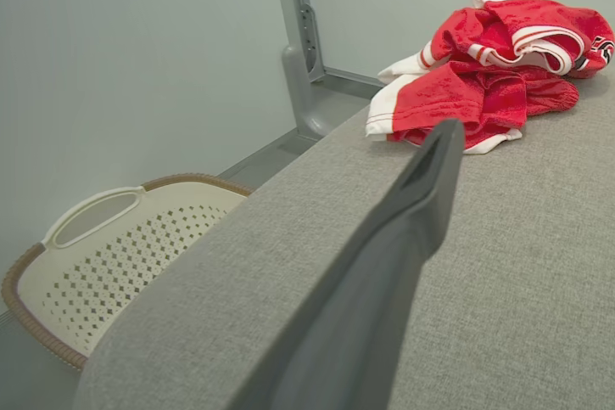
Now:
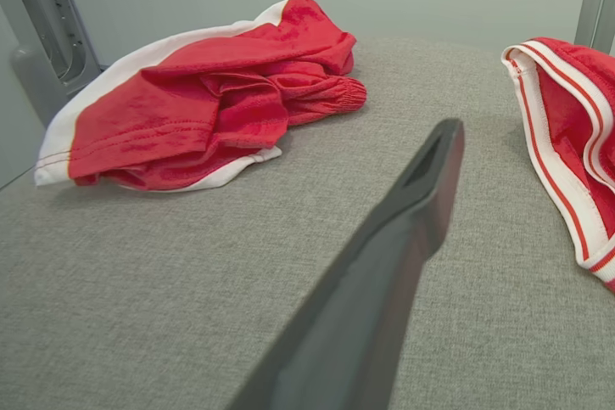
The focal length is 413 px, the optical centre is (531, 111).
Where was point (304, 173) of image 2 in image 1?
[540, 152]
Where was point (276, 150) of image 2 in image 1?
[518, 133]
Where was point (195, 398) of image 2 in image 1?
[497, 289]
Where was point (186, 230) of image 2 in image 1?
[467, 179]
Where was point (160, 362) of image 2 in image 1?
[469, 261]
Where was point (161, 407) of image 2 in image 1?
[475, 291]
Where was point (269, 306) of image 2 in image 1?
[536, 239]
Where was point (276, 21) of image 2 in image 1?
hidden
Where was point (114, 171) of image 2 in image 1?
[419, 130]
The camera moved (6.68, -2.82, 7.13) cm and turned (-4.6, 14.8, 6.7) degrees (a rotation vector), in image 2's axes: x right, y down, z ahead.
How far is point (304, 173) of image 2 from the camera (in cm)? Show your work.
Same point in image 1: (540, 152)
Lens distortion: small
Without the rotation = (540, 152) rotated by (4.6, -14.8, -6.7) degrees = (435, 124)
Disparity in x = 435 - 304 = 131 px
Pixels from centre = 435 - 531 = -96 px
Depth = (focal length * move right - pixels from centre * move ahead) / disparity = (413 * 6.68 - (-96) * 7.13) / 131 = (2758.84 - (-684.48)) / 131 = 3443.32 / 131 = 26.3 cm
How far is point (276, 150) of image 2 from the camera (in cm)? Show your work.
Same point in image 1: (518, 133)
Lens distortion: small
Without the rotation = (518, 133) rotated by (4.6, -14.8, -6.7) degrees = (409, 108)
Disparity in x = 409 - 276 = 133 px
Pixels from centre = 409 - 531 = -122 px
Depth = (focal length * move right - pixels from centre * move ahead) / disparity = (413 * 6.68 - (-122) * 7.13) / 133 = (2758.84 - (-869.86)) / 133 = 3628.7 / 133 = 27.3 cm
